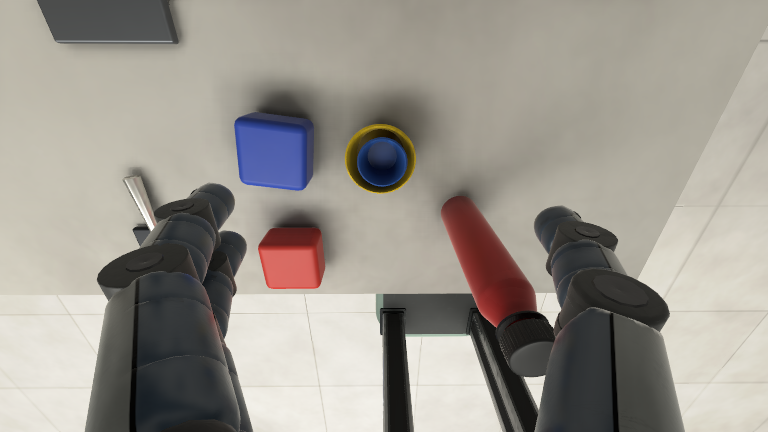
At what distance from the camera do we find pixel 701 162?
1126 millimetres

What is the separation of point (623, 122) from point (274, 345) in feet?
5.746

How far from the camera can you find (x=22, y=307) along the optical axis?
1.436 metres

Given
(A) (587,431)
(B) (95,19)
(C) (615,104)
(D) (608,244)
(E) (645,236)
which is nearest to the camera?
(A) (587,431)

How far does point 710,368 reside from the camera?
1.704m

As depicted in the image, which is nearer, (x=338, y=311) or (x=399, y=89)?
(x=399, y=89)

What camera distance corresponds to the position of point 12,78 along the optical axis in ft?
0.690

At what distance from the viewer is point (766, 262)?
4.433 feet

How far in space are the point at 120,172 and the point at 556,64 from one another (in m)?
0.358

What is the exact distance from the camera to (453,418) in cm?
191.8

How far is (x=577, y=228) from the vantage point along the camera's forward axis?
105 mm

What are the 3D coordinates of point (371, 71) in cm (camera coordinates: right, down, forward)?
(-0.9, -10.6, 21.0)

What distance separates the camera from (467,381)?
173.9cm

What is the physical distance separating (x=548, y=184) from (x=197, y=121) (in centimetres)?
29.5

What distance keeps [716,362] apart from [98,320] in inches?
135.20

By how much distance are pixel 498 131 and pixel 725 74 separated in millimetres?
167

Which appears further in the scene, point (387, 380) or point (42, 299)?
point (42, 299)

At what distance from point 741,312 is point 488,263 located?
2.289m

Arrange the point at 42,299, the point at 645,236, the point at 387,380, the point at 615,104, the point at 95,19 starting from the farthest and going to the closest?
1. the point at 42,299
2. the point at 387,380
3. the point at 645,236
4. the point at 615,104
5. the point at 95,19

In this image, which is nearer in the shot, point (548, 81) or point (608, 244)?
point (608, 244)

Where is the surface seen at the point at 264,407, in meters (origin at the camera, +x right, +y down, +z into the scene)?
(-0.766, 1.227, 1.842)

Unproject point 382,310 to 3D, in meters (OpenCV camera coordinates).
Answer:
(-0.006, 0.364, 1.106)

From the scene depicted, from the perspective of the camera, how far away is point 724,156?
111.5 centimetres
